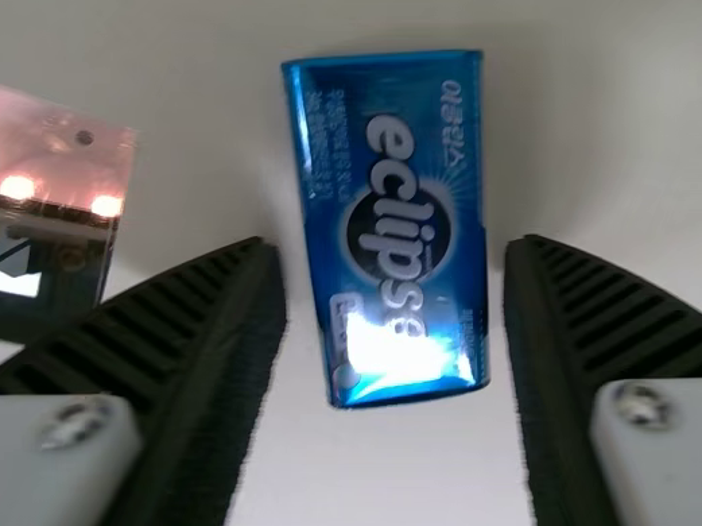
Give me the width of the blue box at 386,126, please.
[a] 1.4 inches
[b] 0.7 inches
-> a
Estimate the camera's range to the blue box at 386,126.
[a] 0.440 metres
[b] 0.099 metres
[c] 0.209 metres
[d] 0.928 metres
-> b
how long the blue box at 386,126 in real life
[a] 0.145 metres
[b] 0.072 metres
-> b
